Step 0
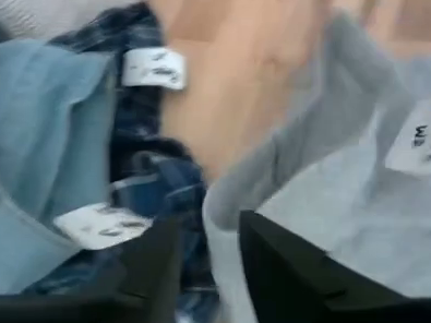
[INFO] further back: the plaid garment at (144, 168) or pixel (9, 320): plaid garment at (144, 168)
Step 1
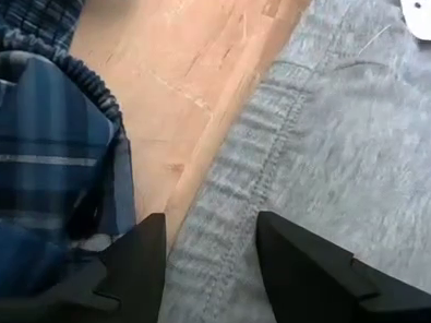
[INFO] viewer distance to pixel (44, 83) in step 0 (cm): 18.8
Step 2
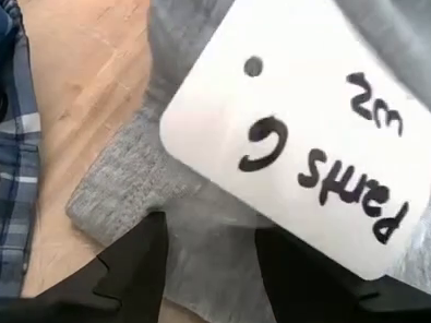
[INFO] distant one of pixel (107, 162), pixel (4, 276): pixel (107, 162)
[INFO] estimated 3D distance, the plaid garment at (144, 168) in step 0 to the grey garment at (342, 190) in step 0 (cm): 12.0
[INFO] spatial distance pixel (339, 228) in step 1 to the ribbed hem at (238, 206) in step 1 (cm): 3.0
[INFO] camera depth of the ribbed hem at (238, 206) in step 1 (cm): 10.8
